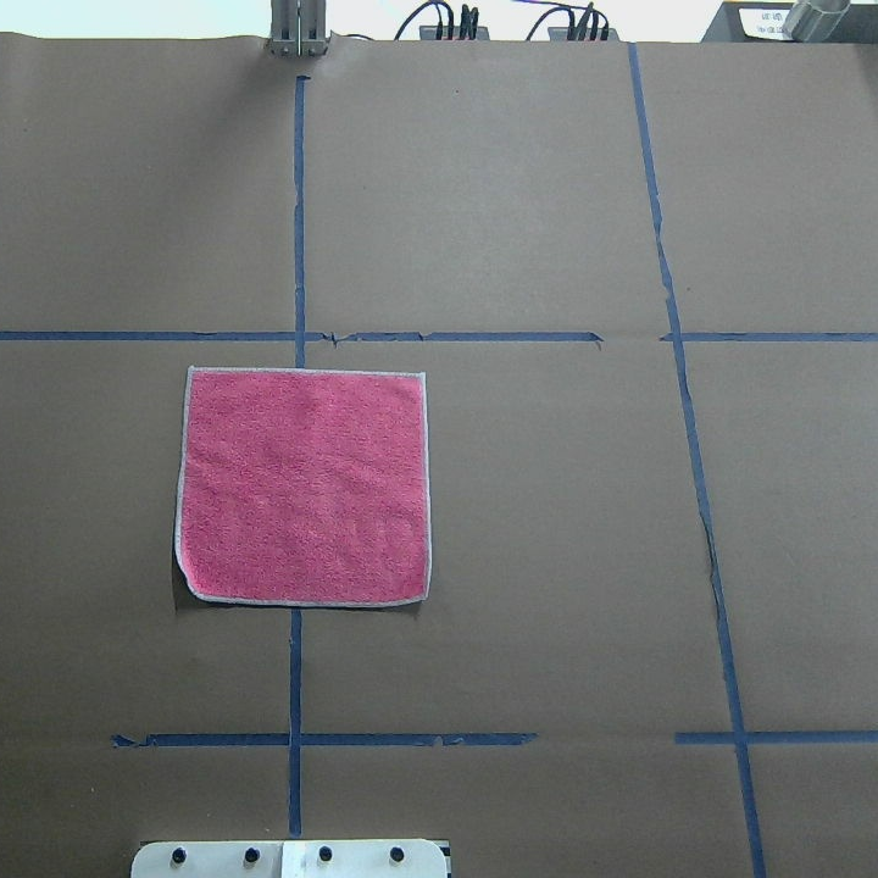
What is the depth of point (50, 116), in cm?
99.5
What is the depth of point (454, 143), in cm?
98.7
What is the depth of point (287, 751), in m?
0.75
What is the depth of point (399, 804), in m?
0.74
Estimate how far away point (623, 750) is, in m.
0.76
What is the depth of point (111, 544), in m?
0.82
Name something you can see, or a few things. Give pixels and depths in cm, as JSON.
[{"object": "aluminium frame post", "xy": [298, 26], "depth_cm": 99.0}, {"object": "metal cylinder weight", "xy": [809, 21], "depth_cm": 107.8}]
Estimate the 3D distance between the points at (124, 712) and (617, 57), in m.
0.93
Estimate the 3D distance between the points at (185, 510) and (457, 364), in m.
0.32
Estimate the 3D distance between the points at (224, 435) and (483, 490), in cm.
26.1
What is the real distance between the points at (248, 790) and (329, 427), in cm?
34.6
